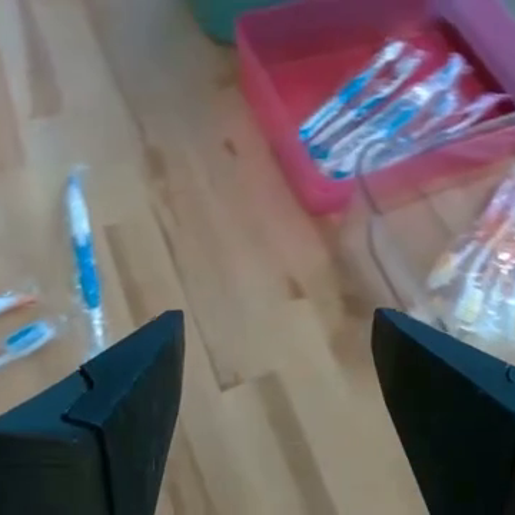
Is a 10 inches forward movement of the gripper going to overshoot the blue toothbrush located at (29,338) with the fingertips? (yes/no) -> yes
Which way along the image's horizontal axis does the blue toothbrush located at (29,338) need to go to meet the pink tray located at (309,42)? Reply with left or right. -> right
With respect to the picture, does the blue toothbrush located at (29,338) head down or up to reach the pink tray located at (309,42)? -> up
